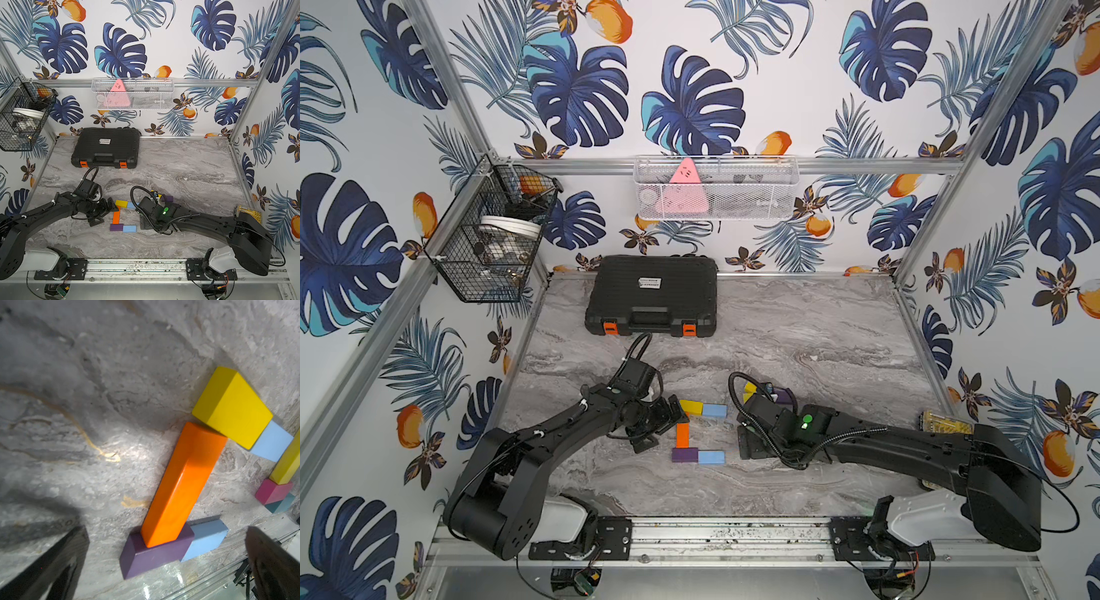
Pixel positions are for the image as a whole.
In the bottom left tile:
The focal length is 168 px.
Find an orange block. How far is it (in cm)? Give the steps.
Location: (183, 482)
Endpoints: (148, 547), (208, 429)
Size in pixels = √((208 - 148)² + (547 - 429)²) = 132 px
True size ≈ 9.3 cm
Depth = focal length · true size / size in pixels = 168 · 9.3 / 132 = 11.8 cm
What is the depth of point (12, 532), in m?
0.082
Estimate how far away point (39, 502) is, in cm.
8.2
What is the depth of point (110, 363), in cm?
6.9
